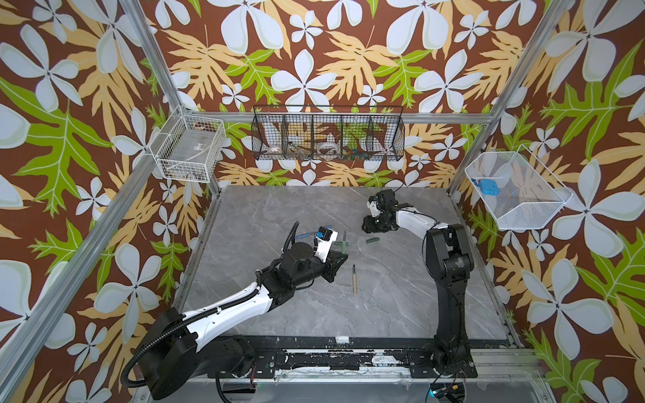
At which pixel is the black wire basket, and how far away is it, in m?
(285, 132), 0.986 m
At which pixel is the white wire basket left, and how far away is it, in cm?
(188, 148), 87.4 cm
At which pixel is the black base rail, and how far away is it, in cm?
(278, 357), 77.2 cm
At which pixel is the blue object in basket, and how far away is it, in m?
(489, 187), 0.872 m
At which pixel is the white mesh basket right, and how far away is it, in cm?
(521, 192), 82.4 cm
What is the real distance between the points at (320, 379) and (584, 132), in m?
0.975
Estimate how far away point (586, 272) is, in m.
0.613
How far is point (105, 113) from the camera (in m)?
0.623
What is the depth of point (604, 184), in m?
0.577
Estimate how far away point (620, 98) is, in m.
0.550
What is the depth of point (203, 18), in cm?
72.4
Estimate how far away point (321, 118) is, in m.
0.938
